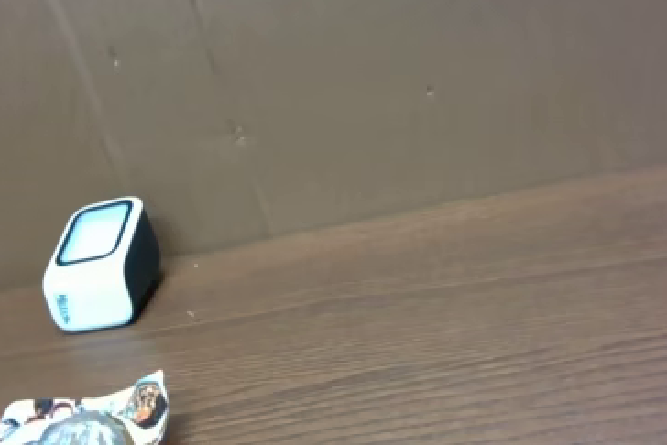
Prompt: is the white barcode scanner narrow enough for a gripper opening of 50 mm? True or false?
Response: False.

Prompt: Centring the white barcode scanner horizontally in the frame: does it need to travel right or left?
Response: right

